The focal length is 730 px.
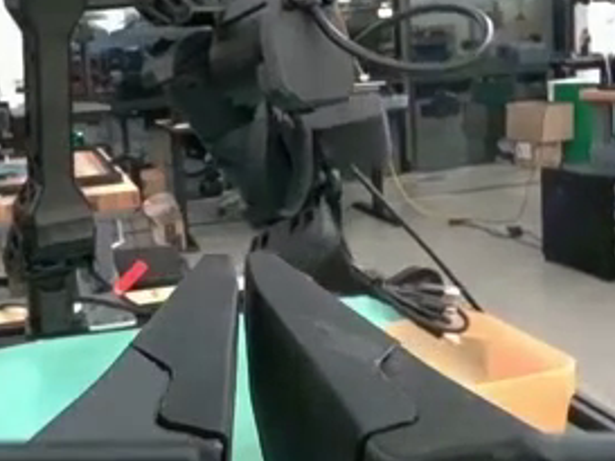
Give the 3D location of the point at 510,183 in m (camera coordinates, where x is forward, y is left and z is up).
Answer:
(5.388, -1.382, 0.347)

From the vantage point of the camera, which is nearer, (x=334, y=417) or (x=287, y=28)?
(x=334, y=417)

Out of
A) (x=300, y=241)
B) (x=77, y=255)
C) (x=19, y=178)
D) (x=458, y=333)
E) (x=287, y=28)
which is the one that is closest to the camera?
(x=287, y=28)

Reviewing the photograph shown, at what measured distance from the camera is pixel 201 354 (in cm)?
7.3

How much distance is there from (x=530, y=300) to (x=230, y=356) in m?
3.356

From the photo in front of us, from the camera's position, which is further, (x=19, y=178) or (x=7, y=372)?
(x=19, y=178)

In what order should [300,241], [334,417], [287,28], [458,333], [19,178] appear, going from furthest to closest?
[19,178] > [458,333] > [300,241] > [287,28] > [334,417]

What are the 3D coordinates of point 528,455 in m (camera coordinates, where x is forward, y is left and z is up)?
(0.038, -0.010, -0.011)

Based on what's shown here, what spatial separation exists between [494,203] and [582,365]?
2.416m

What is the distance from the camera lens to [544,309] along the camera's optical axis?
3.195m

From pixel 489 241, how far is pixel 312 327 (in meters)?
4.273

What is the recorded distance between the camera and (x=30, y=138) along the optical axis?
2.234 ft

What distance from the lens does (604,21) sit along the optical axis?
456.1 cm

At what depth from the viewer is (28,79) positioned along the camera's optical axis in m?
0.660

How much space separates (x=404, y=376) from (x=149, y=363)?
0.94 inches

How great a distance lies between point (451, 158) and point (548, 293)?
92.25 inches

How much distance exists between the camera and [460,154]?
18.345 feet

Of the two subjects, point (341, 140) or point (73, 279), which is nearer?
point (341, 140)

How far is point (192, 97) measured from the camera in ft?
1.506

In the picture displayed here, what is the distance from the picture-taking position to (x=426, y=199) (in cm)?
519.4

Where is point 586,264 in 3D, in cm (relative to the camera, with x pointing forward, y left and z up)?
(363.1, -125.6, -14.2)

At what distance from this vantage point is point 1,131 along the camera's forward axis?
1.963m

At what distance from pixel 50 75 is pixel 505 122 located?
529.7cm
